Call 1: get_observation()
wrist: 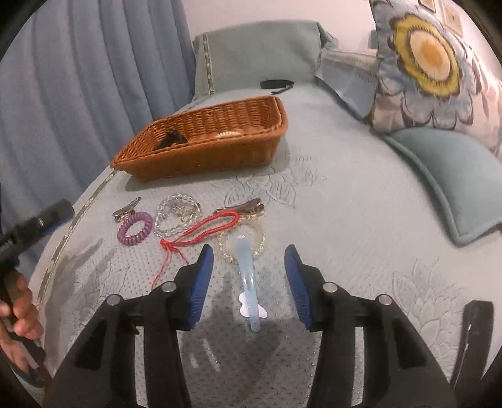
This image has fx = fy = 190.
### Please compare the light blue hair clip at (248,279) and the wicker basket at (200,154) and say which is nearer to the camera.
light blue hair clip

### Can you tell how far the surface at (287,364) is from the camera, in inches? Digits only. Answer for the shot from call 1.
3.9

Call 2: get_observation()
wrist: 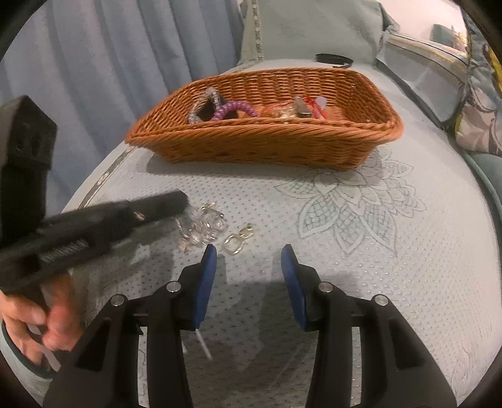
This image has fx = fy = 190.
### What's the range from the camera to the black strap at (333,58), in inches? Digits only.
25.1

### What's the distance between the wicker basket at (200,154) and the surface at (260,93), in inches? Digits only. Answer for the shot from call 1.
27.2

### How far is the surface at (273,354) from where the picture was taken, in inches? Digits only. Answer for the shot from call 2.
3.5

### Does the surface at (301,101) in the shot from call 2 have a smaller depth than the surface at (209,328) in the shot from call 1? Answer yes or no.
No

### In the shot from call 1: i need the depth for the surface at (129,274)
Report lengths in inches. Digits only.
6.7

